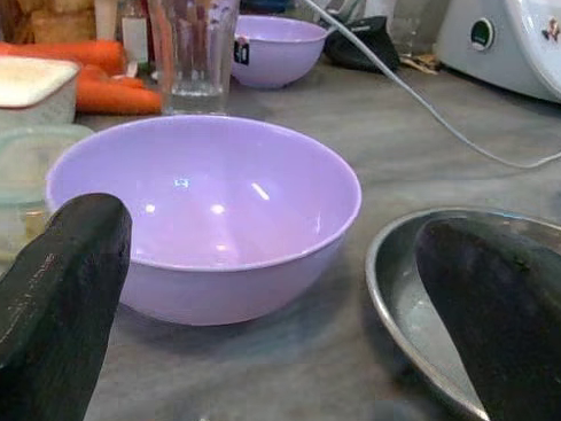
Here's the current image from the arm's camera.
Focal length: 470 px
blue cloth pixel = No blue cloth in view
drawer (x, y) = No drawer visible
lilac bowl pixel = (205, 211)
closest to lens, the spot at (387, 123) or the spot at (558, 203) = The spot at (558, 203)
